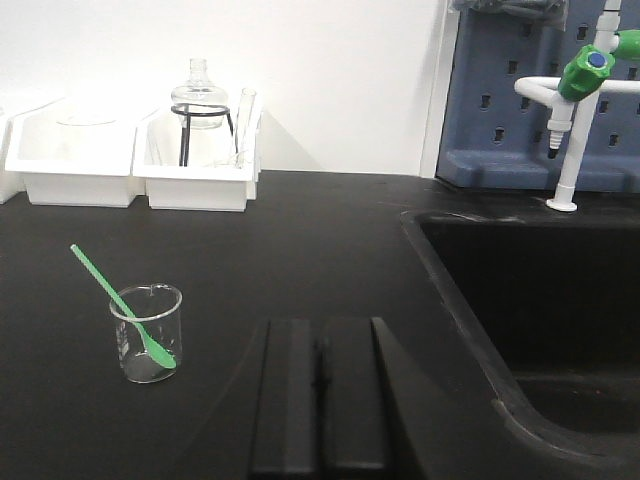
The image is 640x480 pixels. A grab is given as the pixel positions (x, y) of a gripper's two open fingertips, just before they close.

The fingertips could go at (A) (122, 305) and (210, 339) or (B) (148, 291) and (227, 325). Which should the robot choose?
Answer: A

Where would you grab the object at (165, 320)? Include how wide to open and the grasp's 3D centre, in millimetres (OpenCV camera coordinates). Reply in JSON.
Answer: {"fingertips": [[96, 326], [175, 285]], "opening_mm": 71, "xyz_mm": [-135, 59, 369]}

